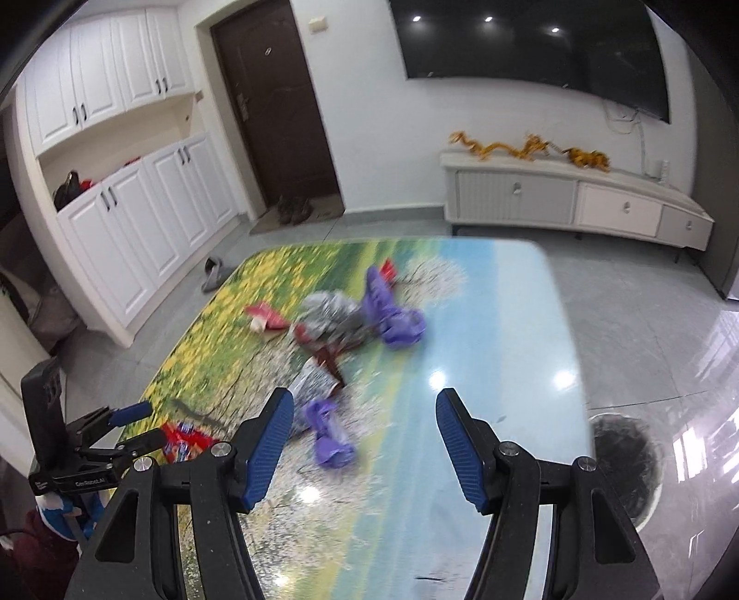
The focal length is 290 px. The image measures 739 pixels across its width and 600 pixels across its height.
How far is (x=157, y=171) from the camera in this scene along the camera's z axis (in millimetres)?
1318

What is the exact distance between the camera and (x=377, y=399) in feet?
0.908

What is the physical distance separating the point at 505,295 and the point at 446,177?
96.2 cm

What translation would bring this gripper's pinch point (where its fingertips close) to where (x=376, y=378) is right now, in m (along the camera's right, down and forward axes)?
(0.011, 0.023, 0.166)

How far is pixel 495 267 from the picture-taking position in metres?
0.386

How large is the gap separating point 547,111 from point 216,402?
1671 mm

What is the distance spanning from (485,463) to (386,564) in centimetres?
17.4

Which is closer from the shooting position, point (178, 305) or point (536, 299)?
point (536, 299)

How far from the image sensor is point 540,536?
5.65 inches

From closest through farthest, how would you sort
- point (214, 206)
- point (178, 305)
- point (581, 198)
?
1. point (581, 198)
2. point (178, 305)
3. point (214, 206)

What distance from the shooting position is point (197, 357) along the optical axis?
14.86 inches

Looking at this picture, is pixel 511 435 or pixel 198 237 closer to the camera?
pixel 511 435

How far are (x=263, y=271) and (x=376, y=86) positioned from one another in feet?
3.997

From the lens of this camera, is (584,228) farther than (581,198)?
Yes

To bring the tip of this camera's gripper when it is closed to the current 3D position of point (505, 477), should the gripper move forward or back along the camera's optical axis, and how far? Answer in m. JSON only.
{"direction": "back", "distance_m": 0.064}

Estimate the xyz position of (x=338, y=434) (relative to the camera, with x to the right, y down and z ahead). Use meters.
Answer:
(-0.023, 0.096, 0.228)

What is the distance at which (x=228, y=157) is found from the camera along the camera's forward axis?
183.1 centimetres

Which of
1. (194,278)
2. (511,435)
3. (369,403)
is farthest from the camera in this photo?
(194,278)

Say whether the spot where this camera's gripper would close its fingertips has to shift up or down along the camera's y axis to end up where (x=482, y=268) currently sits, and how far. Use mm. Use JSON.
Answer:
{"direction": "up", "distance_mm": 116}

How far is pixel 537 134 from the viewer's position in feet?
3.233

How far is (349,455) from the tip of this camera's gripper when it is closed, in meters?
0.114

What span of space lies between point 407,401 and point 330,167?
7.105ft

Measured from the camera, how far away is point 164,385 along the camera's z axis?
0.349m

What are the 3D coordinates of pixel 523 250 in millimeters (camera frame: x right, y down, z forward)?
(259, -117, 404)

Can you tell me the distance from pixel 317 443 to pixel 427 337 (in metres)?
0.171

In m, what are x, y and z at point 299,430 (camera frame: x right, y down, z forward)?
(-0.064, 0.105, 0.256)

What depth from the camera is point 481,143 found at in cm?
113.3
